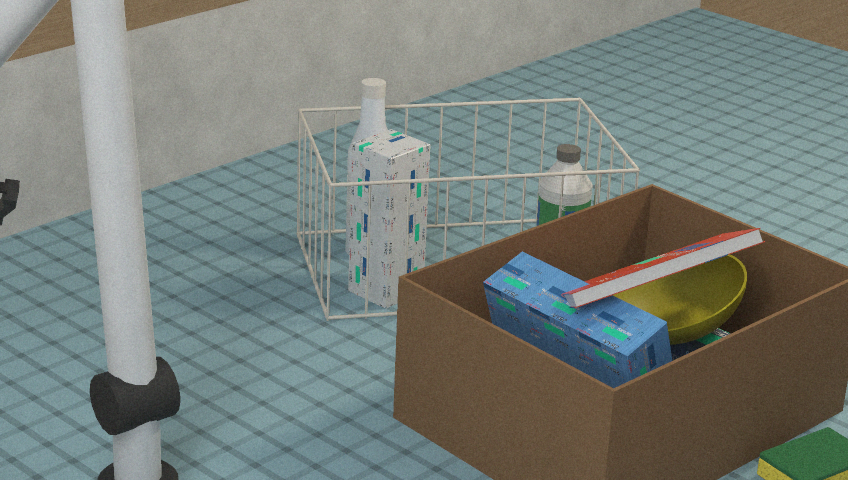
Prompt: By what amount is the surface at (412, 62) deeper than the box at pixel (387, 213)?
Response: ~66 cm

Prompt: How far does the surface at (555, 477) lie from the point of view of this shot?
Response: ~169 cm

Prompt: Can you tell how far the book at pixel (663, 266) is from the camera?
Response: ~177 cm

